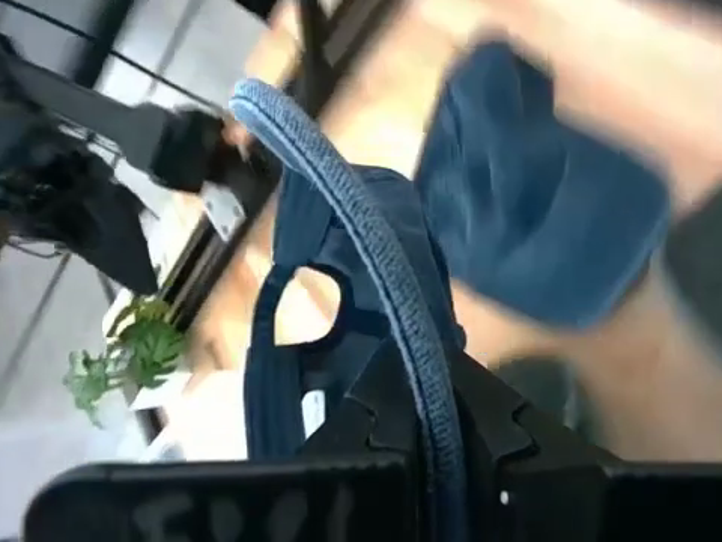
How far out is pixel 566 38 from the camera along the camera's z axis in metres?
0.401

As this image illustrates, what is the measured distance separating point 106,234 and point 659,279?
14.80 inches

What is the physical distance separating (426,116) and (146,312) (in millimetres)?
422

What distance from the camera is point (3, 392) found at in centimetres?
330.9

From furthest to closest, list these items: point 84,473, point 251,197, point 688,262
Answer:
point 251,197 → point 688,262 → point 84,473

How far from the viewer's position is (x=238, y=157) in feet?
1.894

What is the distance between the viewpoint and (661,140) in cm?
34.8

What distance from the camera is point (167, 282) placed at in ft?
2.265

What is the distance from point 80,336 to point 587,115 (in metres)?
3.005

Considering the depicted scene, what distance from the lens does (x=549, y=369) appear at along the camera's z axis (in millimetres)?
371

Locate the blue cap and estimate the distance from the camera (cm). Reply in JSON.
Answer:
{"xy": [417, 383], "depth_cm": 7.6}

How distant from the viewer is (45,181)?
0.967 ft

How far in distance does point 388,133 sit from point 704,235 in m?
0.304

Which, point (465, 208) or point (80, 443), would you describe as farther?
point (80, 443)

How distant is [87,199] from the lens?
1.006ft

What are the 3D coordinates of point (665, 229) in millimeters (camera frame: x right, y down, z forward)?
(217, -29, 335)

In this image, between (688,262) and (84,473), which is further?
(688,262)

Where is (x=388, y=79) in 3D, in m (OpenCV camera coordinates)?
(0.030, -0.203, 0.517)
